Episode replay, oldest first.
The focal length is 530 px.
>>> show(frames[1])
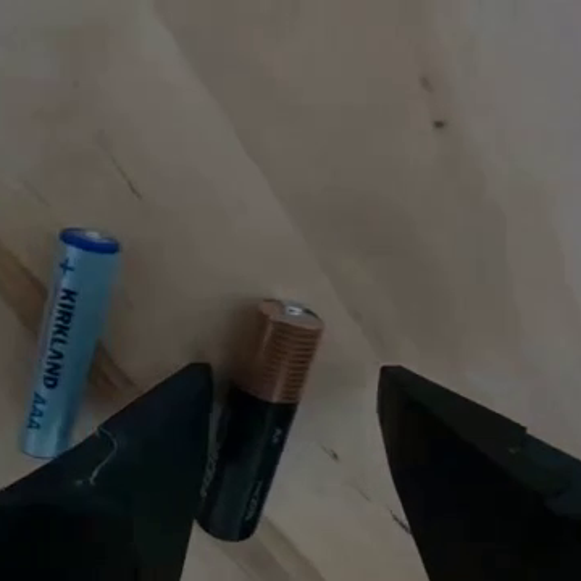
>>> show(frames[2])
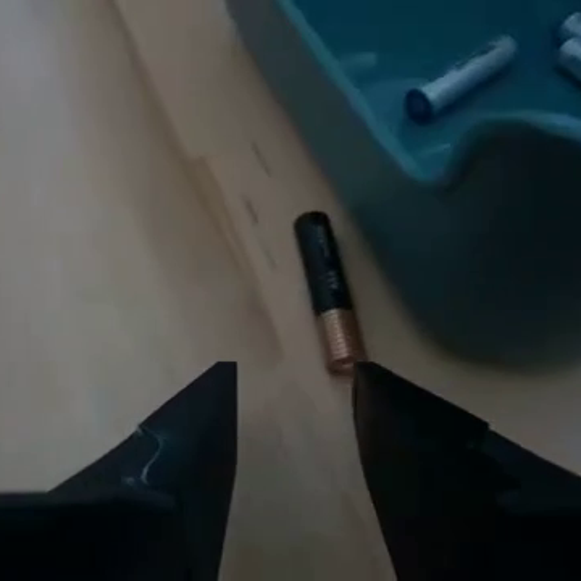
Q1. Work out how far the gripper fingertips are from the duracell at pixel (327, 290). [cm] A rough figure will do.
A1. 3 cm.

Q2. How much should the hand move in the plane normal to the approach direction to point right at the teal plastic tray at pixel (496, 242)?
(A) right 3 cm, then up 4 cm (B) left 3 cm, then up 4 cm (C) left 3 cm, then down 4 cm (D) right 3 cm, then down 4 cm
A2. (A)

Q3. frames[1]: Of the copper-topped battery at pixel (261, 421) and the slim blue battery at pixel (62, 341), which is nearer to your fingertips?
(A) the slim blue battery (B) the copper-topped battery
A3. (B)

